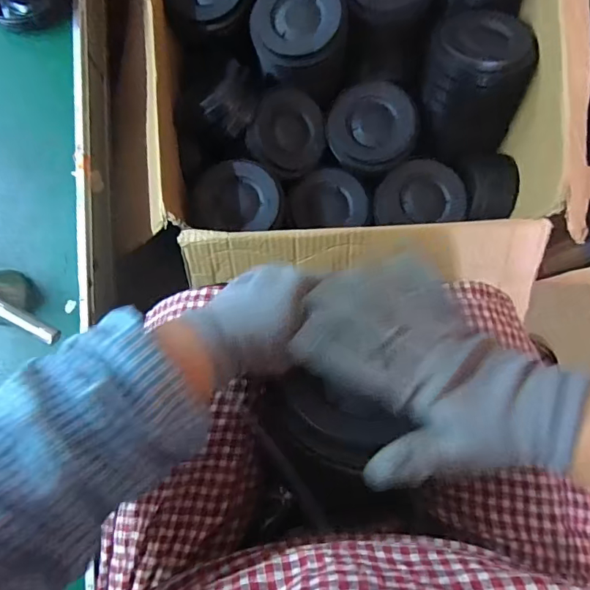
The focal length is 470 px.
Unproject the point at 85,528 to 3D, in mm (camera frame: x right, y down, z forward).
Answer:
(-114, 127, 245)

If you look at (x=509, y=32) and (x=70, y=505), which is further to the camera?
(x=509, y=32)

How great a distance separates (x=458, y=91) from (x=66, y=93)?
494mm

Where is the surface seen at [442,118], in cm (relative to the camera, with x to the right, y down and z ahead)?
(20.0, -24.2, 67.6)

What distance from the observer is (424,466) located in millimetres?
282

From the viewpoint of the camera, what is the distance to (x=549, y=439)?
10.89 inches

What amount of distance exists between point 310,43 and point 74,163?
33.7 centimetres

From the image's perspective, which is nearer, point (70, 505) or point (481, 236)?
point (70, 505)

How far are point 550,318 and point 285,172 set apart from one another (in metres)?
0.961

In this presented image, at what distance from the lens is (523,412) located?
285 millimetres

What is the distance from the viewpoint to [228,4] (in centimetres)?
64.1

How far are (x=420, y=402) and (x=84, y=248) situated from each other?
0.397 meters

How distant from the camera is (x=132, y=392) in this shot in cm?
26.3

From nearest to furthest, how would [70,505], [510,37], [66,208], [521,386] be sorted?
[70,505] → [521,386] → [66,208] → [510,37]

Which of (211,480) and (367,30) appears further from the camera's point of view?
(367,30)

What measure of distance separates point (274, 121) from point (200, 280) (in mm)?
247

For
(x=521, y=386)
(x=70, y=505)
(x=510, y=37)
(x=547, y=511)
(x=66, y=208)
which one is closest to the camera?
(x=70, y=505)

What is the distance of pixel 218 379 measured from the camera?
30.1 centimetres

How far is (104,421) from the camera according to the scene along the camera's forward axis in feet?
0.822

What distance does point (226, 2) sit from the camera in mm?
641

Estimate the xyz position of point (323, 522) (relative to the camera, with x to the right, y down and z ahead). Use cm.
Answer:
(2.2, 17.8, 37.0)

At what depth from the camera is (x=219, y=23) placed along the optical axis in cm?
64.6

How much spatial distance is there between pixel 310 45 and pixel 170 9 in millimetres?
211
